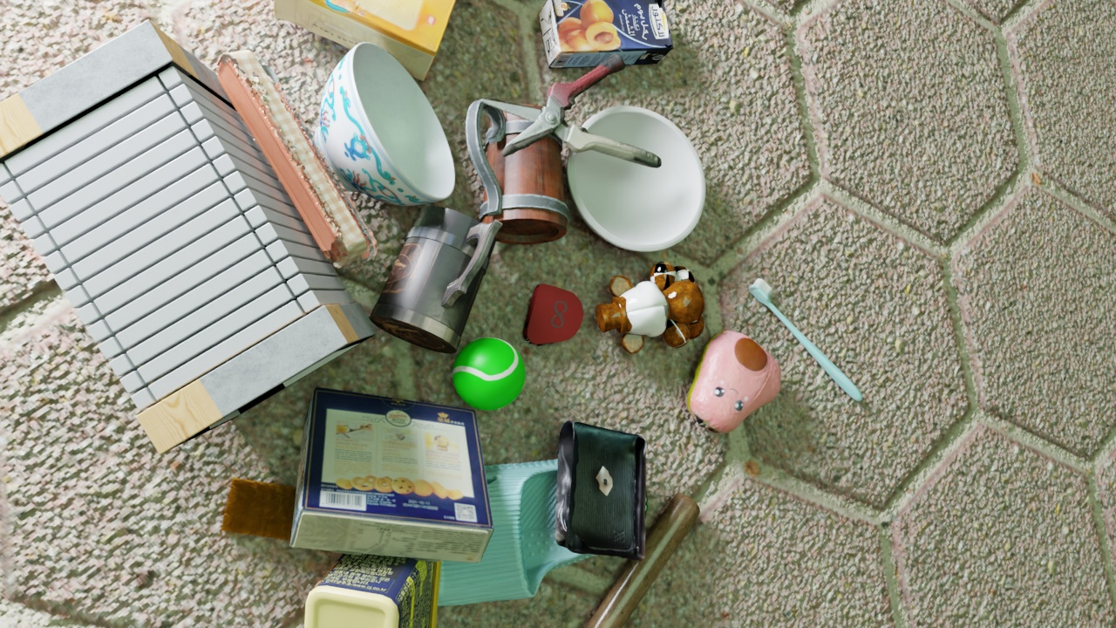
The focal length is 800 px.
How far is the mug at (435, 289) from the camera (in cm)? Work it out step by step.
Opposite edges: (457, 211), (409, 342)
Actual size ≈ 12.1 cm
Apparent size = √((457 - 409)² + (342 - 211)²) = 140 px
Distance from the camera = focal length · actual size / apparent size = 800 · 12.1 / 140 = 69.1 cm
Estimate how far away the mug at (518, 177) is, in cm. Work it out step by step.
Opposite edges: (507, 103), (529, 244)
Actual size ≈ 13.1 cm
Apparent size = √((529 - 507)² + (244 - 103)²) = 143 px
Distance from the camera = focal length · actual size / apparent size = 800 · 13.1 / 143 = 73.3 cm
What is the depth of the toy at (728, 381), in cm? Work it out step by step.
Opposite edges: (695, 417), (764, 348)
Actual size ≈ 9.8 cm
Apparent size = √((764 - 695)² + (417 - 348)²) = 98 px
Distance from the camera = focal length · actual size / apparent size = 800 · 9.8 / 98 = 80.0 cm
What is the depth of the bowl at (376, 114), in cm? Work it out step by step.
Opposite edges: (384, 49), (384, 201)
Actual size ≈ 13.1 cm
Apparent size = 201 - 49 = 152 px
Distance from the camera = focal length · actual size / apparent size = 800 · 13.1 / 152 = 68.9 cm
